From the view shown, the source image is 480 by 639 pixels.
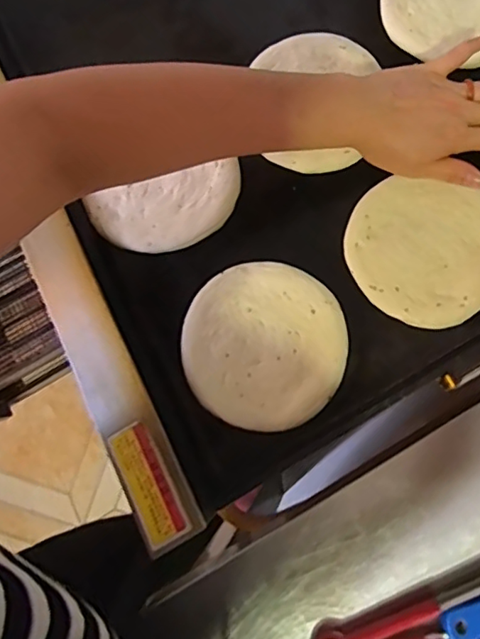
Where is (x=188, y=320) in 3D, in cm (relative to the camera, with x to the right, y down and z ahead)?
(-3.8, -0.3, 44.4)

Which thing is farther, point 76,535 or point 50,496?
point 50,496

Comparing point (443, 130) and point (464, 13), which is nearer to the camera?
point (443, 130)

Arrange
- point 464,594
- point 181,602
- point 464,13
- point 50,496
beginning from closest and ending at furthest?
1. point 464,13
2. point 464,594
3. point 181,602
4. point 50,496

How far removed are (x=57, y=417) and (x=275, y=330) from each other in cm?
105.3

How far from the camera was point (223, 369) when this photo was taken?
0.439 meters

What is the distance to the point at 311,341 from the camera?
42.7 centimetres

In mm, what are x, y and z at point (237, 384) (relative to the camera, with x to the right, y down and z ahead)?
(1, 45, 437)

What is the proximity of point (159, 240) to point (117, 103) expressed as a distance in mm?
162

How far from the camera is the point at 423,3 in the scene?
1.397 ft

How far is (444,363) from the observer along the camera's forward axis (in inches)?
16.60

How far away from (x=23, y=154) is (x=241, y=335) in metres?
0.211

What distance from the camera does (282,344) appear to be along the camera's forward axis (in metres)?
0.432

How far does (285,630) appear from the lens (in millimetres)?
537

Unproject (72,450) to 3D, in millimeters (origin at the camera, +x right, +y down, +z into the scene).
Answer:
(-375, 282, 1421)

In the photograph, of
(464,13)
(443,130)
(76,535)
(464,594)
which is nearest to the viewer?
(443,130)

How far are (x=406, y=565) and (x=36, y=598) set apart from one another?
34.3 cm

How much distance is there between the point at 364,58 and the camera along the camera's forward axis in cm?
43.2

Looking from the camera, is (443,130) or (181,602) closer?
(443,130)

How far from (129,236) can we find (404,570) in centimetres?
38.1

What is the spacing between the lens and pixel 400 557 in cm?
52.2

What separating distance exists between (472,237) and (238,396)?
0.733 feet

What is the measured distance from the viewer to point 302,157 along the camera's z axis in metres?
0.431
